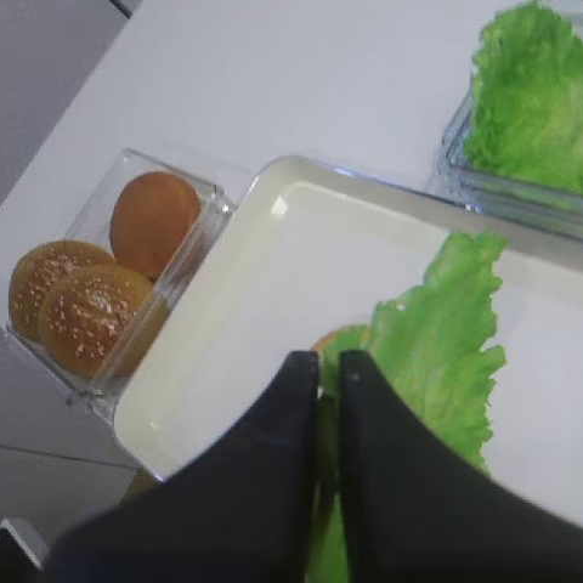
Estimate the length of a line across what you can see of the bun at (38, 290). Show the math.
True size ≈ 8.5 cm
Endpoints: (11, 319), (84, 243)
Size in the image = √((84 − 11)² + (319 − 243)²) = 105 px
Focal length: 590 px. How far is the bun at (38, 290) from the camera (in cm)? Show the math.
Depth = focal length × true size ÷ size in the image = 590 × 8.5 ÷ 105 = 47.8 cm
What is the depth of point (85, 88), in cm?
70.6
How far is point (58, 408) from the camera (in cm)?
135.1
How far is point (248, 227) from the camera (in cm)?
47.2
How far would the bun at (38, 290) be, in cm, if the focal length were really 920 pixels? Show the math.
Depth = focal length × true size ÷ size in the image = 920 × 8.5 ÷ 105 = 74.5 cm
